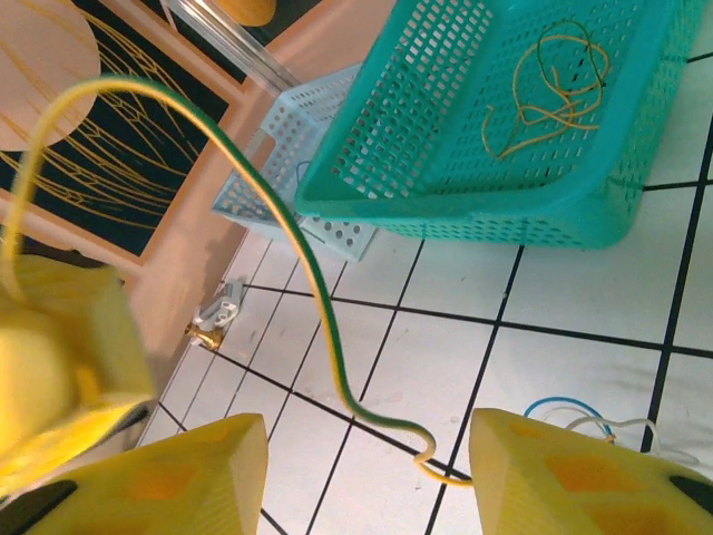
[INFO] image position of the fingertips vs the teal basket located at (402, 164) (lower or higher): lower
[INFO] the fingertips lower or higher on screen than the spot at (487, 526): higher
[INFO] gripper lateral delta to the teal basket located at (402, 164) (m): right by 0.040
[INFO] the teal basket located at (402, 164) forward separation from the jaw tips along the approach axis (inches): 13.7
